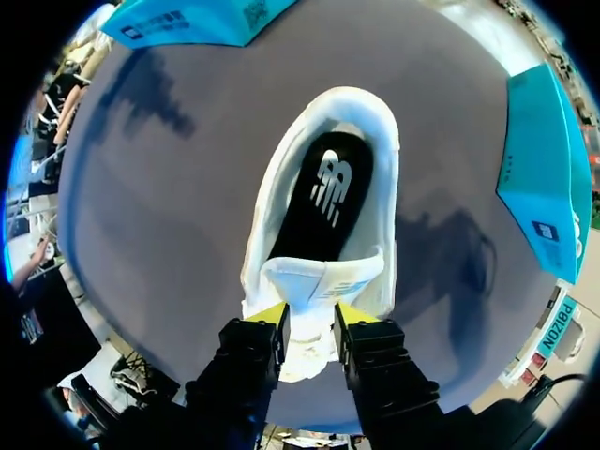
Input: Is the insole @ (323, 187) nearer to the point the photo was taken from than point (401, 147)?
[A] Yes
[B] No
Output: A
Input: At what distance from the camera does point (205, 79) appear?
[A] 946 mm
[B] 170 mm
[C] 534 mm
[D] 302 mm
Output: B
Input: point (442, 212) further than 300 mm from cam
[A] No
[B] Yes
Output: A
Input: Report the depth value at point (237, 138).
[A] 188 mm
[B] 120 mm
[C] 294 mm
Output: A
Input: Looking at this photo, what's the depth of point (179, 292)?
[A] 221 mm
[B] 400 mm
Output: A
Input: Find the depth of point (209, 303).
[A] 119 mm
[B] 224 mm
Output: B
